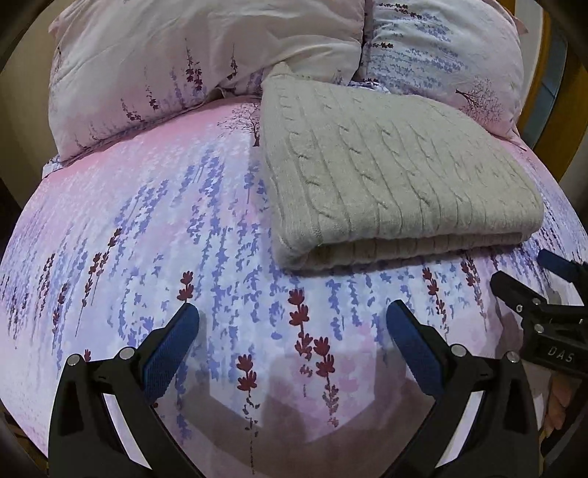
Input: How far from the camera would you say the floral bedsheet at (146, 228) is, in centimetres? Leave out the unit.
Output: 14.5
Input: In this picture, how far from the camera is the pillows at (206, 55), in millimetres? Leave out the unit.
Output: 185
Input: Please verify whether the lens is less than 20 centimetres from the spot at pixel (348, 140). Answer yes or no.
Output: Yes
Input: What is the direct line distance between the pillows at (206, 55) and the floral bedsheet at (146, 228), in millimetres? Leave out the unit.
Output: 212
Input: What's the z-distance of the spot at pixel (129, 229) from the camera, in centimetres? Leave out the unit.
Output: 14.5
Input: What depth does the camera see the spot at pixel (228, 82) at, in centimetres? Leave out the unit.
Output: 23.1
